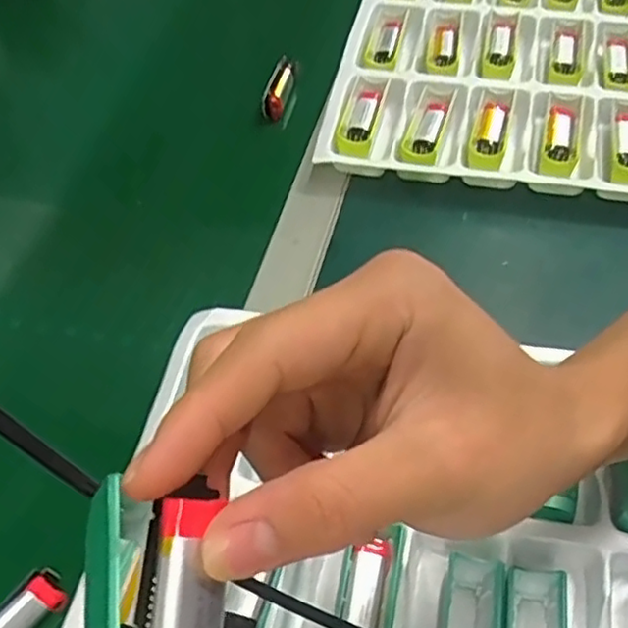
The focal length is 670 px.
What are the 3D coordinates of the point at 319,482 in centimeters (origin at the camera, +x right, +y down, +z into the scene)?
(0.2, 3.8, 14.8)

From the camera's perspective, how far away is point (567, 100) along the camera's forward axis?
21.12 inches

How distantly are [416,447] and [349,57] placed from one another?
48.0cm

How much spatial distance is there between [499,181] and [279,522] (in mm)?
401

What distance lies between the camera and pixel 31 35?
3.077 feet

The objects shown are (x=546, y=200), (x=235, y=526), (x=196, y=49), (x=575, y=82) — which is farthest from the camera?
(x=196, y=49)

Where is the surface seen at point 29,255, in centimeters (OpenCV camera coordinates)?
(-20.5, -3.9, 52.1)

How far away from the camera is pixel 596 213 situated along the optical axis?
1.586ft

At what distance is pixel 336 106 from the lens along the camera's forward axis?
541mm

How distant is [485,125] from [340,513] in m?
0.43

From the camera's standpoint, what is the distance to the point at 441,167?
19.65 inches

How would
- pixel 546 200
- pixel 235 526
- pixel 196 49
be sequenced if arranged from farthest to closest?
pixel 196 49 → pixel 546 200 → pixel 235 526

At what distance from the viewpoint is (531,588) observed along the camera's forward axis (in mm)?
312

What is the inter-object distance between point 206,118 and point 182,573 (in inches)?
44.09

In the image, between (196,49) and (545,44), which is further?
(196,49)

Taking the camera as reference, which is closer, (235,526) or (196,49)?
(235,526)

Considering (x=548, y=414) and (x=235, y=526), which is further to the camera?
(x=548, y=414)

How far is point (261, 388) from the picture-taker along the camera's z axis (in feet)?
0.51

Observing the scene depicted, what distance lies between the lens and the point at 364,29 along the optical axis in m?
0.61

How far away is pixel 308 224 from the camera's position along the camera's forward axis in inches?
19.82

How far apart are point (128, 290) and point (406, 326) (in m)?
0.39

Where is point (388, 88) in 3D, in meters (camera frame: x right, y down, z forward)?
(0.062, -0.175, 0.560)
